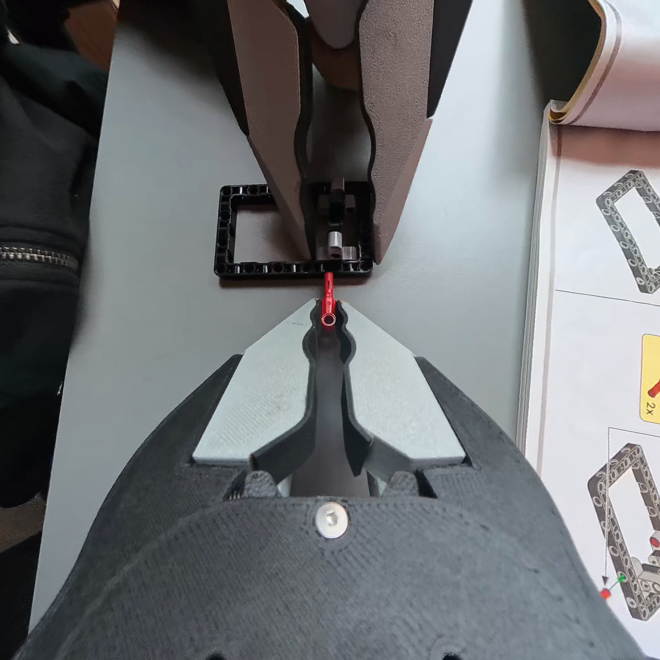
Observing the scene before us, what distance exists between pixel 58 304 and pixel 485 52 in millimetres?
297

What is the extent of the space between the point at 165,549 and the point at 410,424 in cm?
5.6

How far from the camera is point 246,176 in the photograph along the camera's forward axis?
0.173 m

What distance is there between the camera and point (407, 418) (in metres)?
0.074

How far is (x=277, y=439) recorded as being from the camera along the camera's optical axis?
2.65 inches

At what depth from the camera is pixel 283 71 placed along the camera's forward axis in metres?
0.105

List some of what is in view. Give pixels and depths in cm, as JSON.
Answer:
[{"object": "grey table", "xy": [143, 321], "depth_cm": 16.0}, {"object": "red axle pin", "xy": [328, 307], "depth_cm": 14.0}]

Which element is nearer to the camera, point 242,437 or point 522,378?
point 242,437

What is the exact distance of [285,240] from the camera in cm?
16.4

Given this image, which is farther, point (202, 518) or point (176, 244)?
point (176, 244)

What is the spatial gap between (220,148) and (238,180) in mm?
27

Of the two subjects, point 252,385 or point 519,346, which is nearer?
point 252,385

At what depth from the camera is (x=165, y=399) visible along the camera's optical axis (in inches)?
5.94

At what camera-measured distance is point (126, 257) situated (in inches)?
6.59

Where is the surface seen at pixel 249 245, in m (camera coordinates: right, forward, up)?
(-0.048, 0.164, 0.050)

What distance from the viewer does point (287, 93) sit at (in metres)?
0.109

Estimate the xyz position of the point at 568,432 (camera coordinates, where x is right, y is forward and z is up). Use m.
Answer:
(0.115, 0.133, -0.049)

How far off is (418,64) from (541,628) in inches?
5.87
